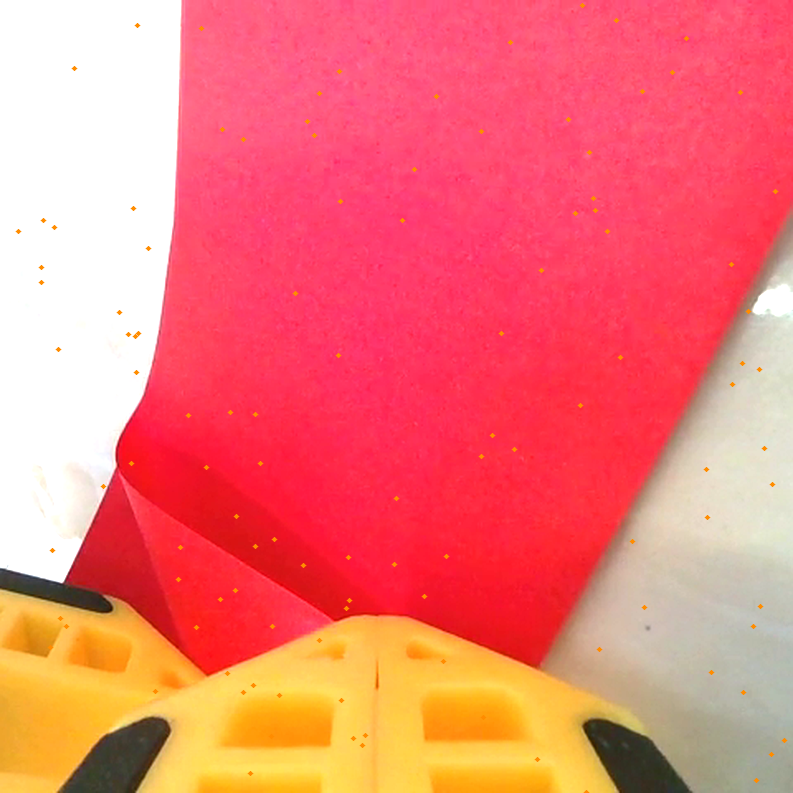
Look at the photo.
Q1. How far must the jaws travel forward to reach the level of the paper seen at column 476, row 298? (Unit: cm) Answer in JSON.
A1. {"answer_cm": 1.2}

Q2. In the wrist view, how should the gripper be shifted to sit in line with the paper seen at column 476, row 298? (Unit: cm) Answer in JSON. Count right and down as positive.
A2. {"right_cm": 1.2, "down_cm": -4.8}

